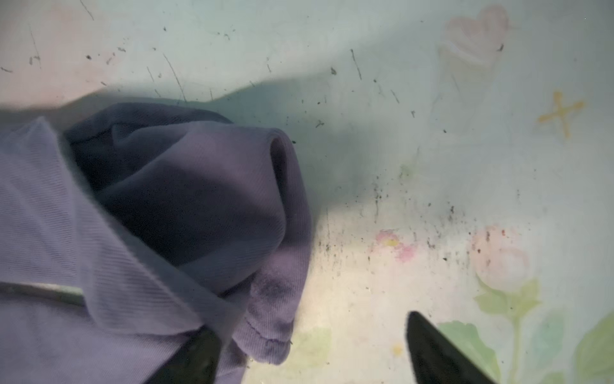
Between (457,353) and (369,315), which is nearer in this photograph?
(457,353)

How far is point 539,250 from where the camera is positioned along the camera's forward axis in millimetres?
137

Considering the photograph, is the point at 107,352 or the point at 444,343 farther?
the point at 107,352

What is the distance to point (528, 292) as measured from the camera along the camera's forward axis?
140mm

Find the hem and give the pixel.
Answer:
(265, 332)

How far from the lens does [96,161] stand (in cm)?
15.2

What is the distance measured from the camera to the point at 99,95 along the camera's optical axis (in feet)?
0.510

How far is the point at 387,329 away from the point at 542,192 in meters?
0.128

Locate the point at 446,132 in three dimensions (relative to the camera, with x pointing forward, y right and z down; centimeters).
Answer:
(13.7, 8.6, -4.0)

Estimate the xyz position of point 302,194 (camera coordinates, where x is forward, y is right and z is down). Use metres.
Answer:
(0.148, -0.006, -0.003)

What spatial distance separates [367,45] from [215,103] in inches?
4.20

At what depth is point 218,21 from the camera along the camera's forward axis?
0.473 feet

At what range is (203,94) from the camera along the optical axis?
14.9cm

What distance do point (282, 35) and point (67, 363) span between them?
275mm

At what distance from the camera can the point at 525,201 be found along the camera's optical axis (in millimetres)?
135

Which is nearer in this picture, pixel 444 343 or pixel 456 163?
pixel 444 343

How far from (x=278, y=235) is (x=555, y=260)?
17.7cm

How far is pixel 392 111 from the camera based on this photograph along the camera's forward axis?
0.455ft
